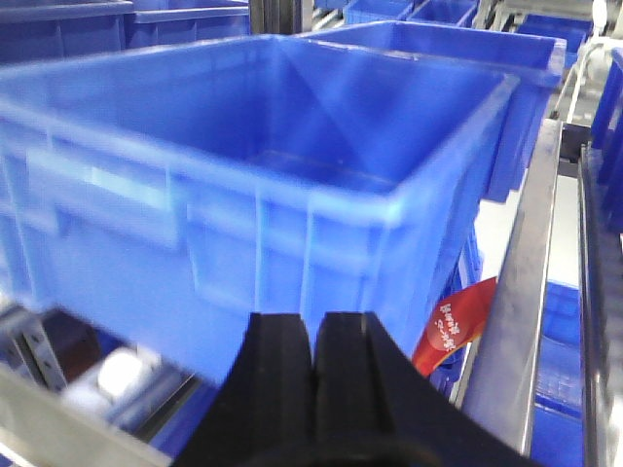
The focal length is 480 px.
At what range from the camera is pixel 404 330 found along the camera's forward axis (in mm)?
290

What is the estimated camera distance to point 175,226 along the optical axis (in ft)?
0.762

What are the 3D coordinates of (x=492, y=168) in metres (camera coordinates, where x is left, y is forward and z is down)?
(-0.212, 0.570, -0.058)

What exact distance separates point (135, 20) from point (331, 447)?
77.2 centimetres

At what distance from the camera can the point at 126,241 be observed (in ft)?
0.919

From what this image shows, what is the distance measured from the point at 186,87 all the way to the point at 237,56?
0.296 ft

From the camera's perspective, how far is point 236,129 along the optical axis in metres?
0.611

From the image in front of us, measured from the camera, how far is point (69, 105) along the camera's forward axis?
382mm

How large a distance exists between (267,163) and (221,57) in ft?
0.541

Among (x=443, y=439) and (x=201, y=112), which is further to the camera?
(x=201, y=112)

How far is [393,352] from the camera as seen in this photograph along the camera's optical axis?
3.70 inches

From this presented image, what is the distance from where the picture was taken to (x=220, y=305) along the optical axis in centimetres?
25.9

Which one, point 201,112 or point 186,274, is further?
point 201,112

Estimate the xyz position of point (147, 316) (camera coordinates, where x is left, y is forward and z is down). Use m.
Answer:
(0.100, 0.302, 0.061)

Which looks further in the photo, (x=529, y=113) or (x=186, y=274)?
(x=529, y=113)

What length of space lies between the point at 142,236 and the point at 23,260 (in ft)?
0.457

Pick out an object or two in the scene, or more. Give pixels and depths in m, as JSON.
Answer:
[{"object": "red packet", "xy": [457, 326], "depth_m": 0.785}]

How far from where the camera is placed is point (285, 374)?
3.53 inches
